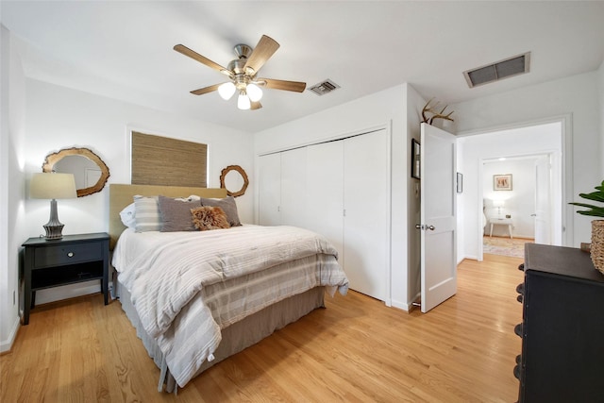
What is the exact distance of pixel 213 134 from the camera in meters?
3.84

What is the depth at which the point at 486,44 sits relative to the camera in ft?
6.07

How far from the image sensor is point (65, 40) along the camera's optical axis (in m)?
1.83

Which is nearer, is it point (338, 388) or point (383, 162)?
point (338, 388)

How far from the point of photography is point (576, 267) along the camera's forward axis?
0.90 meters

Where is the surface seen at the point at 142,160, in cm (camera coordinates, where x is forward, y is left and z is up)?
(314, 216, 55)

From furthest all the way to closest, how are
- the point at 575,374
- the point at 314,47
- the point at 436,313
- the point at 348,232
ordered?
the point at 348,232
the point at 436,313
the point at 314,47
the point at 575,374

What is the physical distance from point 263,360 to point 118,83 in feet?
10.1

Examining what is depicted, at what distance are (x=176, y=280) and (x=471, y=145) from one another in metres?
5.51

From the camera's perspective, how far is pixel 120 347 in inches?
71.3

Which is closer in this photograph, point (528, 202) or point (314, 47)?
point (314, 47)

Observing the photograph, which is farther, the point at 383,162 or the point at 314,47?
the point at 383,162

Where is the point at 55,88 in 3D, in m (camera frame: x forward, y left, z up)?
(2.56, 2.72, 1.25)

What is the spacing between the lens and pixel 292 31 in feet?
5.66

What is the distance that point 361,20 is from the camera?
1.61 m

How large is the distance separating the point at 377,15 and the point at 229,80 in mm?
1519

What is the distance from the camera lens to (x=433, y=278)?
2555mm

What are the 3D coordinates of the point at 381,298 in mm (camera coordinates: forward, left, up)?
(2678, -922, -1123)

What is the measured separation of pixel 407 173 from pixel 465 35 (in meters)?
1.21

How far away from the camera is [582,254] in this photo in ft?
3.67

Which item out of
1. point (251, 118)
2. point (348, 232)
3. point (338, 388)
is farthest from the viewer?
point (251, 118)

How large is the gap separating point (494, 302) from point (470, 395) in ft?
5.86

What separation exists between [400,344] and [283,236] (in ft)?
4.31
